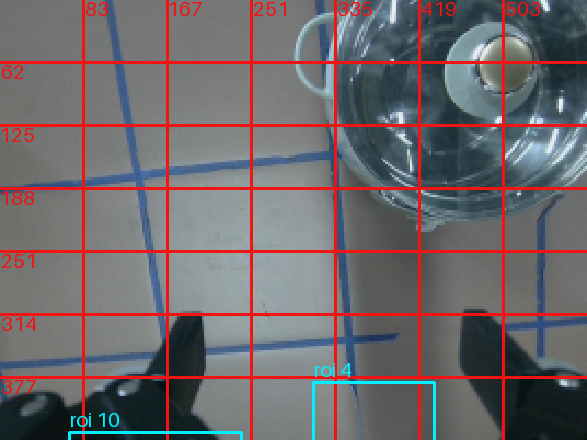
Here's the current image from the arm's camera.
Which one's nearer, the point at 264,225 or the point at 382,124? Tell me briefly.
The nearer one is the point at 382,124.
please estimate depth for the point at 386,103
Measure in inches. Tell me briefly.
Depth: 15.9 inches.
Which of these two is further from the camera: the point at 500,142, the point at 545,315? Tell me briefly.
Looks like the point at 545,315.
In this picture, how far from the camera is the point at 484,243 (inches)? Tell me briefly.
Approximately 20.2 inches.
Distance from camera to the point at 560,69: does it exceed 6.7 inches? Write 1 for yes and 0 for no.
1
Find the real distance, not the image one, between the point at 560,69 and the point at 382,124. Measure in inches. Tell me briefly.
My estimate is 6.3 inches.
